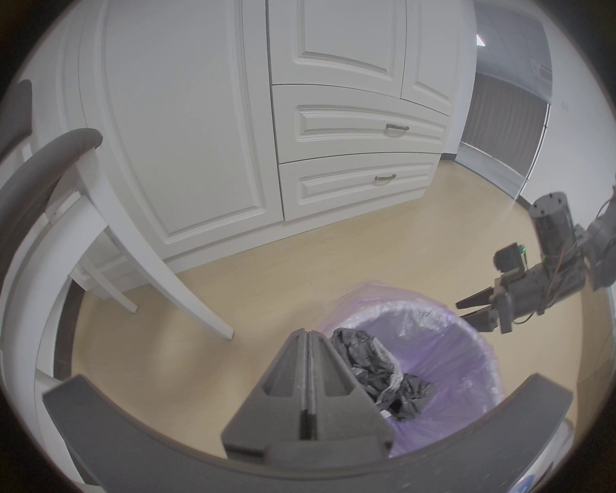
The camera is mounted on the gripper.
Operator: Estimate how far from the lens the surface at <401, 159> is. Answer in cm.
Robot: Estimated at 53.4 cm.
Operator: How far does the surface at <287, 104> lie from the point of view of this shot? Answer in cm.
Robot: That's 29.4 cm.
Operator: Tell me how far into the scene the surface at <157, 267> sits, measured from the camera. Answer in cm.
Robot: About 15.8 cm from the camera.
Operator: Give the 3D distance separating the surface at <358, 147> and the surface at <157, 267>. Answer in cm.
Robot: ~54.0 cm
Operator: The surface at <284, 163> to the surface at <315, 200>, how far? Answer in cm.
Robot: About 16.1 cm apart.
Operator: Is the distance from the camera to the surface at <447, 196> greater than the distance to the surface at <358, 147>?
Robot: yep
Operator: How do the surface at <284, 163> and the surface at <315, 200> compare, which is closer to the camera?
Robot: Pretty sure it's the surface at <284, 163>.
